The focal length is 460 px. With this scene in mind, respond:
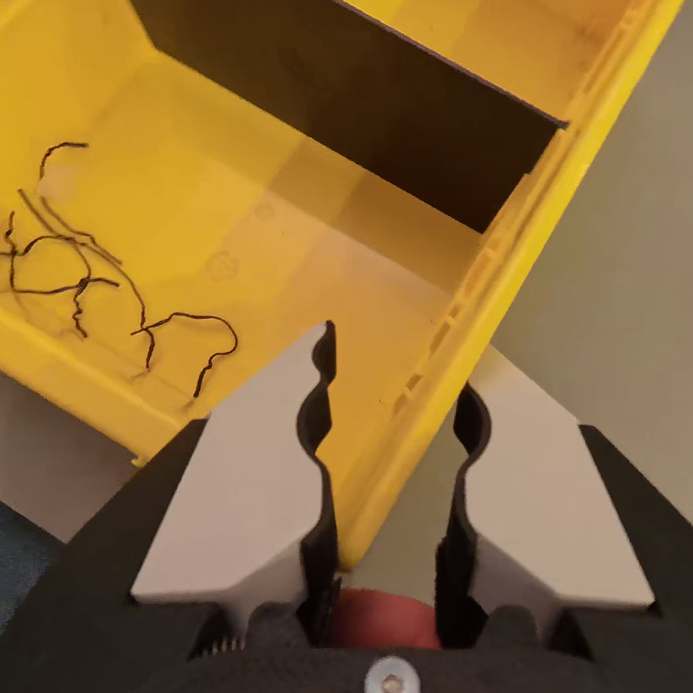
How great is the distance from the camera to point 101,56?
0.715 feet

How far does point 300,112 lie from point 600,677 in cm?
22.0

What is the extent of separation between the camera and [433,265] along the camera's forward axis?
206mm

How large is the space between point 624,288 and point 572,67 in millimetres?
114

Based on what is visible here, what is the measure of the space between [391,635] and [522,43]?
0.911 ft

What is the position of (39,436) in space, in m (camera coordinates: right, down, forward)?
(-0.123, 0.037, 0.197)

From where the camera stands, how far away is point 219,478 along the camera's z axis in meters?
0.08

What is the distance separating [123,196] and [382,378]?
5.51 inches

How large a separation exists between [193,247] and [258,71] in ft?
0.26

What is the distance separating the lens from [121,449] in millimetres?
195

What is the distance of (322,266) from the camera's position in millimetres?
208

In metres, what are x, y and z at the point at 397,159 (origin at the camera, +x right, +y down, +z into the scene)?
(0.023, -0.079, 0.199)

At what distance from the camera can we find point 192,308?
0.668 ft

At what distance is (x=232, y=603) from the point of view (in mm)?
62

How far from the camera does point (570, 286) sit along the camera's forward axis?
205 millimetres

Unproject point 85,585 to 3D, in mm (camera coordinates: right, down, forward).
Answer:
(-35, 33, 65)

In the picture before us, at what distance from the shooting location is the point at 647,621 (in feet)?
0.18
